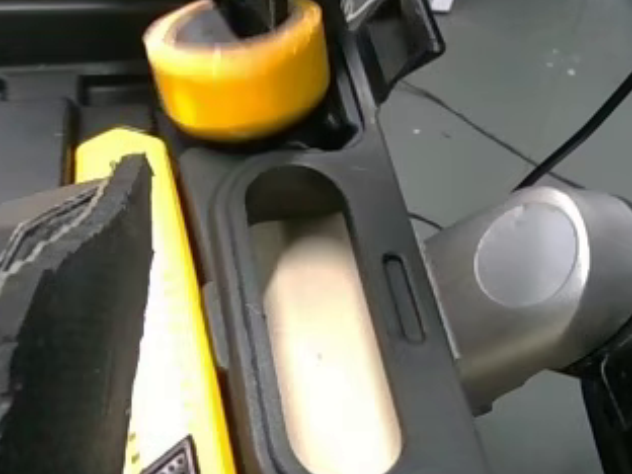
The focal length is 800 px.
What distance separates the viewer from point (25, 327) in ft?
0.209

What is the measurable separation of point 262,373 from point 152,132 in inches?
3.70

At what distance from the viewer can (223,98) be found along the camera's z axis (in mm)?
223

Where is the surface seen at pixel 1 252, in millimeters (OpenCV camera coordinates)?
(-27, 1, 71)

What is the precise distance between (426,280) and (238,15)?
0.288 feet

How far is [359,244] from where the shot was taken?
0.698 ft

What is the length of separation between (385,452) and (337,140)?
0.328 feet

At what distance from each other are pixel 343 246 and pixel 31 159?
8.9 centimetres

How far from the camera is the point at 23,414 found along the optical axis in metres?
0.062

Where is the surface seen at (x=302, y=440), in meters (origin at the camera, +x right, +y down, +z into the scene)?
(-0.003, 0.046, 0.181)

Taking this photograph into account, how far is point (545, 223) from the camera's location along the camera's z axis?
39.2 cm

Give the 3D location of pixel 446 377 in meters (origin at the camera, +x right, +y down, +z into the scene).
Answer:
(0.032, 0.034, 0.192)

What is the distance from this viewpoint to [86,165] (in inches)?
9.01

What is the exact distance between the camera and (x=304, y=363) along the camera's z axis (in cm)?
19.7

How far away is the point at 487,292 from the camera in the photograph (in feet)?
1.321

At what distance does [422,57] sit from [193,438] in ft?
0.437

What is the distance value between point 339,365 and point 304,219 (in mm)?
50

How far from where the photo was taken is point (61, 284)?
0.070m
